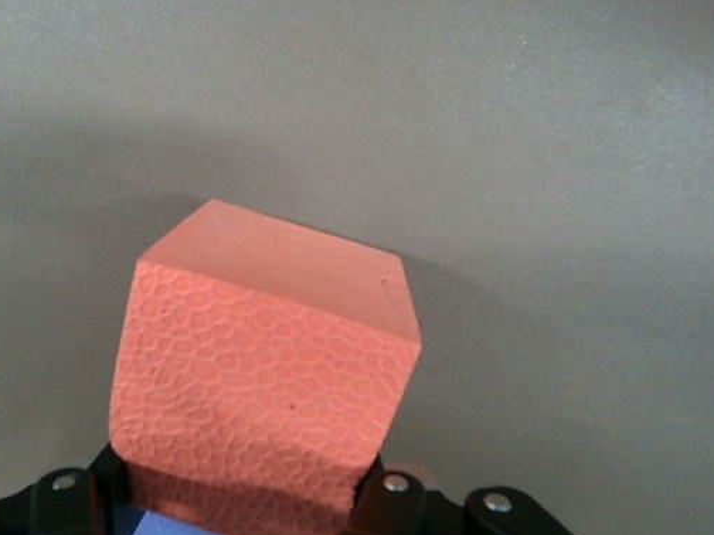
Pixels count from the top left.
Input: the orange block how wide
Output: About 55 mm
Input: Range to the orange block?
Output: About 104 mm
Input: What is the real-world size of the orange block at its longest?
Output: About 80 mm
